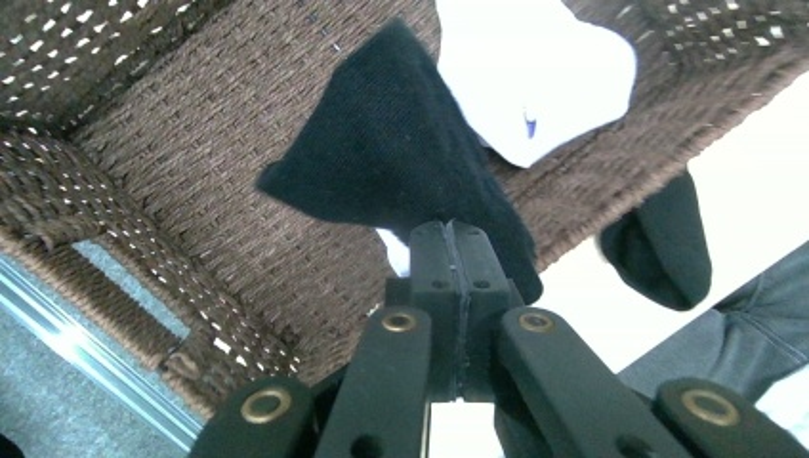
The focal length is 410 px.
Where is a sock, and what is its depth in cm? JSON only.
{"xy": [653, 243], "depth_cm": 30.4}
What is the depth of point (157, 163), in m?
0.30
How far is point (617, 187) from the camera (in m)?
0.22
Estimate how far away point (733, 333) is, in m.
0.50
